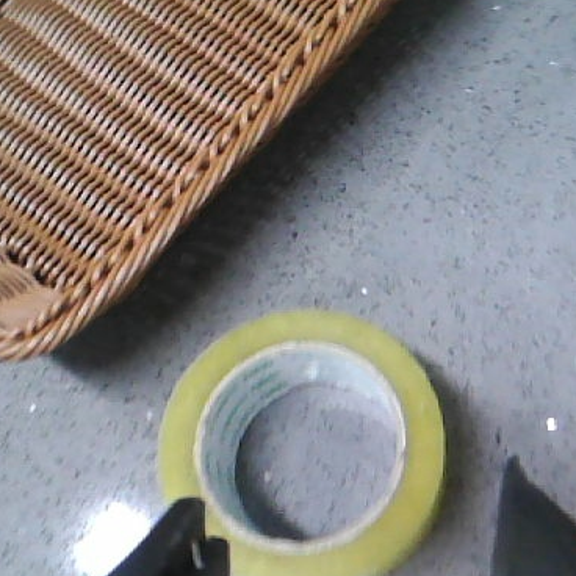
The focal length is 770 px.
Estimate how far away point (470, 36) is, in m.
0.399
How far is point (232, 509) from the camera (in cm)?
30.8
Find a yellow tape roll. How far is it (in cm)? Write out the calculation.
Position in the image: (277, 354)
Edge pixels: (160, 450), (443, 450)
Span in pixels = 443 - 160 = 283 px
Actual span ≈ 10.8 cm
Distance from the camera = focal length * actual span / span in pixels = 770 * 10.8 / 283 = 29.4 cm
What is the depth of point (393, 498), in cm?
27.9
